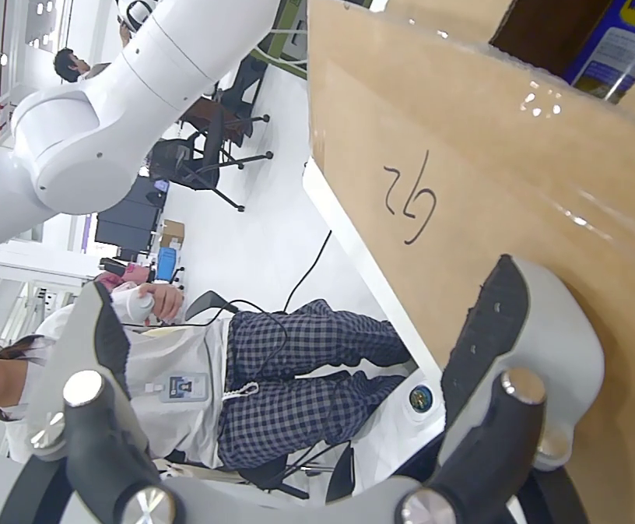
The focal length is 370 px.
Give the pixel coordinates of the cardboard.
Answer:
[598, 192]

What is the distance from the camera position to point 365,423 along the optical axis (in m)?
0.822

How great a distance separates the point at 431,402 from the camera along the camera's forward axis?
64.0 cm

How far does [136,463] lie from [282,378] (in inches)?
34.62

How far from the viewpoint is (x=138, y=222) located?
4.793m

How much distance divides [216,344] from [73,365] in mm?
898

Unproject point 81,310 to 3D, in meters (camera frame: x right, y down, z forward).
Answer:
(-0.062, 0.012, 0.093)

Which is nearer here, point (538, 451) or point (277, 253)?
point (538, 451)

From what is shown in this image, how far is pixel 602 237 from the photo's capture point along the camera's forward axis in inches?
3.01

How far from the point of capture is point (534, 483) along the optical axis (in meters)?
0.072

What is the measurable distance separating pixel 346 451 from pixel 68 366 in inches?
34.61

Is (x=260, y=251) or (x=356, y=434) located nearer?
(x=356, y=434)

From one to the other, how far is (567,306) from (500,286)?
0.58 inches

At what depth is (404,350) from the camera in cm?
99.1

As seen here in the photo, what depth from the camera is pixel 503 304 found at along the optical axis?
0.085m

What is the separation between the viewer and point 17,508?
2.51 inches

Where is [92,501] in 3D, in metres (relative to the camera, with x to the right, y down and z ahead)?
(-0.038, 0.041, 0.060)

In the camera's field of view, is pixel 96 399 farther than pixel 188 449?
No
